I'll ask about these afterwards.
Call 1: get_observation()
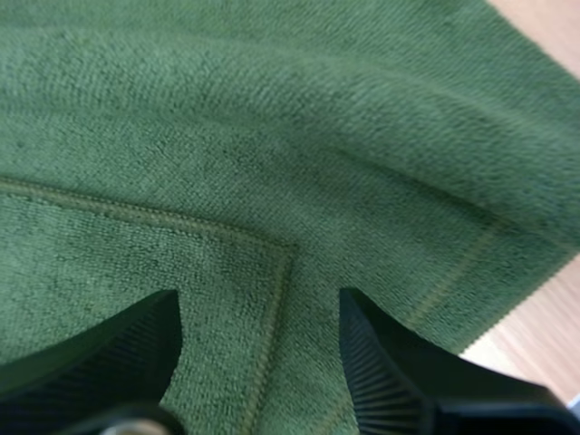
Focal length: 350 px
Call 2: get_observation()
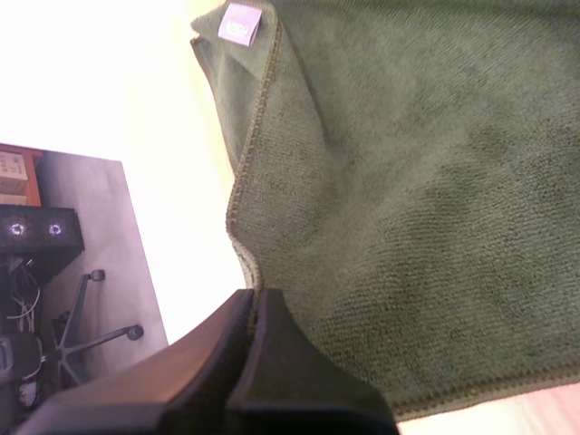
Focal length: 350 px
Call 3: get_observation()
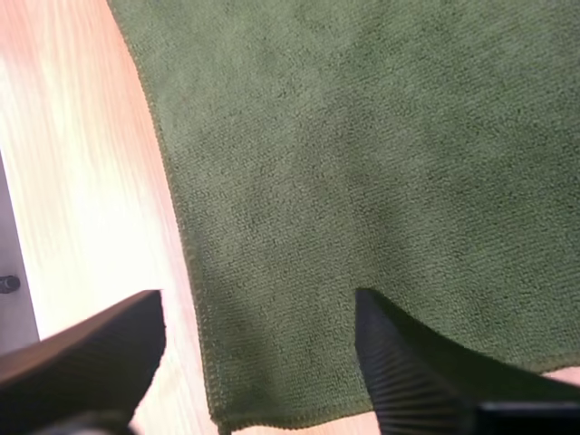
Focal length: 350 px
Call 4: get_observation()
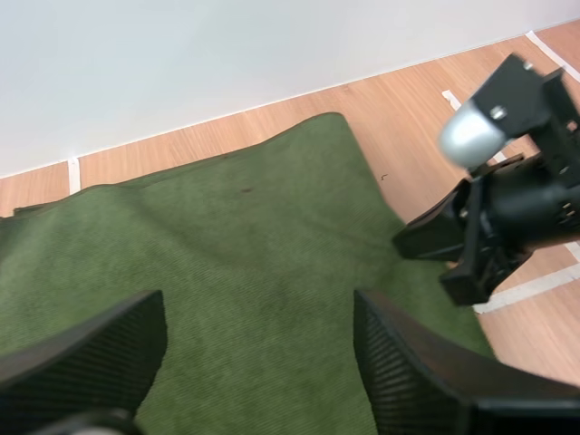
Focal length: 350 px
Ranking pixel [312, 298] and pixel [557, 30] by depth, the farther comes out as pixel [557, 30].
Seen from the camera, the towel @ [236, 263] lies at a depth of thirty-three centimetres.
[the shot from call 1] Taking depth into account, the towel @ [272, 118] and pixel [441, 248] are eight centimetres apart.
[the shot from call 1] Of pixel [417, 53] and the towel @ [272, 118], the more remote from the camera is pixel [417, 53].
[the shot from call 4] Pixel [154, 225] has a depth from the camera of thirty-five centimetres.
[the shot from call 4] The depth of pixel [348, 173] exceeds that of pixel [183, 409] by nine centimetres.
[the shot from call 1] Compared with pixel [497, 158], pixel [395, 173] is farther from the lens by four centimetres.
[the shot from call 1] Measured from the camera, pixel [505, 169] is ten centimetres away.
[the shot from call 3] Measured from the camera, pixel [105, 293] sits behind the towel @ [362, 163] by seven centimetres.
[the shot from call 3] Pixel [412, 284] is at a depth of sixteen centimetres.
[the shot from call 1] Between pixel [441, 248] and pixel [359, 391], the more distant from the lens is pixel [441, 248].
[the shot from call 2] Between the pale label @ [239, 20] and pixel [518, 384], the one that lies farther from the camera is the pale label @ [239, 20].
